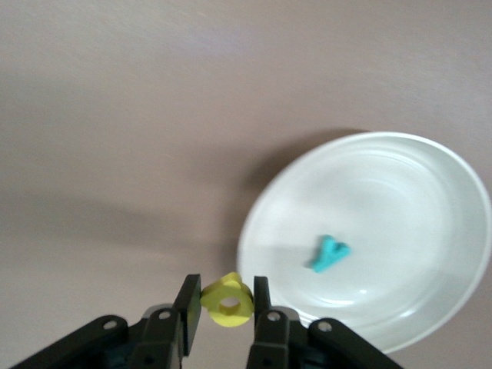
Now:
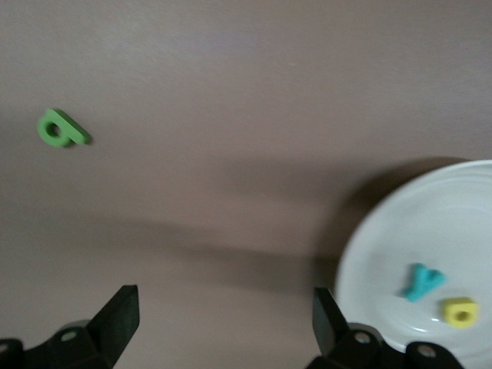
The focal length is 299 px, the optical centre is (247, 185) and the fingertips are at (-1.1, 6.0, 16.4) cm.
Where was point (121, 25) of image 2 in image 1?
out of view
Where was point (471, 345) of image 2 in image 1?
[371, 315]
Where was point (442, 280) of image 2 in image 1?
[347, 253]
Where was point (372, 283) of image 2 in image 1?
[281, 253]
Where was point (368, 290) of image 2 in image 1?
[277, 260]
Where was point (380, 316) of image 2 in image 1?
[289, 287]
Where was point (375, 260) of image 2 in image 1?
[284, 230]
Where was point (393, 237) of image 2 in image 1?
[301, 208]
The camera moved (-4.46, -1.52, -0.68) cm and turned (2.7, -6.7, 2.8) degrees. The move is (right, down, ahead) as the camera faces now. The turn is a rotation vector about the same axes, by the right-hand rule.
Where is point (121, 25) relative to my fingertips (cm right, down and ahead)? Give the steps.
Match in image 1: out of view, so can't triangulate
Estimated depth ≈ 20.6 cm
Right of the camera ≈ -8.9 cm
Down from the camera ≈ -11.2 cm
From the fingertips = (right, down, depth) − fingertips = (-8.9, -11.2, 20.6) − (-1.1, 6.0, 16.4) = (-7.8, -17.2, 4.2) cm
Is that point where the fingertips would close? no
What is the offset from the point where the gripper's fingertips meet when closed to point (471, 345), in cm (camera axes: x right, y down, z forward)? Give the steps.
Match in image 1: (371, 315)
Lens distortion: small
Corrected for the turn = (371, 315) rotated by (-2.7, 6.7, -2.8) degrees = (425, 333)
Shift in x = 425 − 471 = -46 px
Pixels from centre = 425 − 247 = 178 px
Depth = (focal length × move right − pixels from centre × move ahead) / shift = (299 × (-4.46) − 178 × (-0.68)) / (-46) = (-1333.54 − (-121.04)) / (-46) = -1212.5 / (-46) = 26.4 cm
Right of the camera ≈ 20.0 cm
Down from the camera ≈ 14.3 cm
From the fingertips = (right, down, depth) − fingertips = (20.0, 14.3, 26.4) − (-1.1, 6.0, 16.4) = (21.1, 8.3, 10.0) cm
Is that point where the fingertips would close? no
